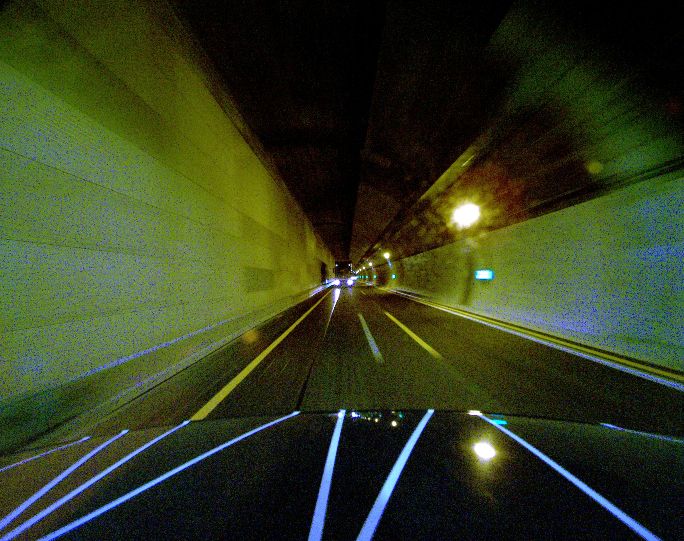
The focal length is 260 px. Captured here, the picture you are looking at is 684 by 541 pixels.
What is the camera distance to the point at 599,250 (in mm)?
5730

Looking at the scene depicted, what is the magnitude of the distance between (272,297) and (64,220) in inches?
388

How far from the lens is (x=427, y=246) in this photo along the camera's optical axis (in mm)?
16541

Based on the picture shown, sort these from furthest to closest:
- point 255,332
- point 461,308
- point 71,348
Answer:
1. point 461,308
2. point 255,332
3. point 71,348

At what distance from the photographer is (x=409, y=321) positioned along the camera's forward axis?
934 cm

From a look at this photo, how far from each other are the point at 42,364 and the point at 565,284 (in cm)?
1002

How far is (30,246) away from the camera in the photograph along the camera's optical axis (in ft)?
10.3

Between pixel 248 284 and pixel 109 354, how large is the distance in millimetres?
6051

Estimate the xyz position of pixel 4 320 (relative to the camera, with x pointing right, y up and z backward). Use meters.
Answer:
(-3.68, -0.55, -2.84)

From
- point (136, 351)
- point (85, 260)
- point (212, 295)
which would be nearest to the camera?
point (85, 260)

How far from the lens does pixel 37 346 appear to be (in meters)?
3.12

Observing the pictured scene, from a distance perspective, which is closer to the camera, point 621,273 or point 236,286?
point 621,273

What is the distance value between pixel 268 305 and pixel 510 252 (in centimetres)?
1015

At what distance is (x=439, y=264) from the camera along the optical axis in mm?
15633

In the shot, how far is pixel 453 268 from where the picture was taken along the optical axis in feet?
44.3

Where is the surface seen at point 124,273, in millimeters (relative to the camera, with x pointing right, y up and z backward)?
(-3685, -54, -4446)

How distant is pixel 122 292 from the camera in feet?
14.3

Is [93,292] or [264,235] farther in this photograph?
[264,235]

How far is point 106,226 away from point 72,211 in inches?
20.6

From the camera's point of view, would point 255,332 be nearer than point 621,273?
No

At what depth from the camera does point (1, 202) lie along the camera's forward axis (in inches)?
115

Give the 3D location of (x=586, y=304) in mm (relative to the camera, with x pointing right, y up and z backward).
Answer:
(5654, -782, -5973)

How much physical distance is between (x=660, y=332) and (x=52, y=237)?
980 centimetres
